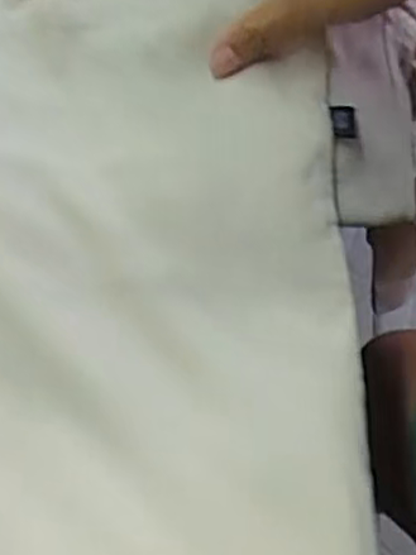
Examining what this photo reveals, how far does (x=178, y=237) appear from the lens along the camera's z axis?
0.365m

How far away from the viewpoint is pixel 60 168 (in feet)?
1.232

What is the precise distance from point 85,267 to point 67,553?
12.5cm

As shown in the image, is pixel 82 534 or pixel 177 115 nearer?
pixel 82 534

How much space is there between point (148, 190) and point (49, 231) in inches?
1.98

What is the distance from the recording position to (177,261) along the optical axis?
0.362 meters

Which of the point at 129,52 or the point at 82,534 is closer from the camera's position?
the point at 82,534

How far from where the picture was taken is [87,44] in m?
0.400

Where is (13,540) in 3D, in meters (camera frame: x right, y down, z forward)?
(-0.077, 0.105, 0.306)

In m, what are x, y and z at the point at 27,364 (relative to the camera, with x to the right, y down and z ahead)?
(-0.078, 0.038, 0.335)

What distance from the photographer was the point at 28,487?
0.315m

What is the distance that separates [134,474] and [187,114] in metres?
0.172

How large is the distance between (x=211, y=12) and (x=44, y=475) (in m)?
0.238

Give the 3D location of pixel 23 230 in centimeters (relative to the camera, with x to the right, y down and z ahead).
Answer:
(-8.3, -2.1, 35.5)

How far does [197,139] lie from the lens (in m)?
0.376

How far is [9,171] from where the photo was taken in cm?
36.8

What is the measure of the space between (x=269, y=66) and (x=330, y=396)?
0.159m

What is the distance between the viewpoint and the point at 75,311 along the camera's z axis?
349 millimetres

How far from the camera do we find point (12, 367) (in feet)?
1.096

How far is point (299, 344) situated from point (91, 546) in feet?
0.410
